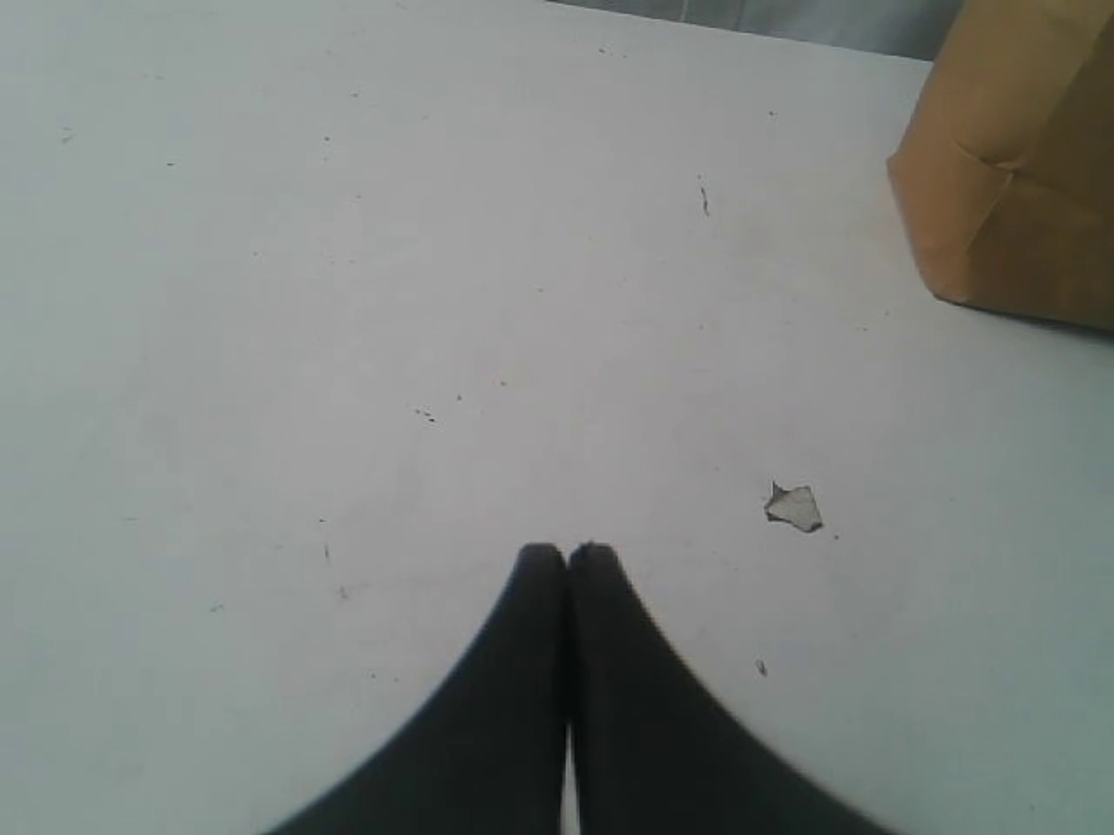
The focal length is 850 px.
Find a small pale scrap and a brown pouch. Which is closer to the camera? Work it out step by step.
Small pale scrap: pixel (791, 505), depth ≈ 30.9 cm
Brown pouch: pixel (1003, 160), depth ≈ 36.8 cm
Comparison: 30.9 < 36.8
Answer: small pale scrap
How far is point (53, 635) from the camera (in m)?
0.234
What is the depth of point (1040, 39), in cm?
34.2
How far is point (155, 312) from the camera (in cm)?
33.7
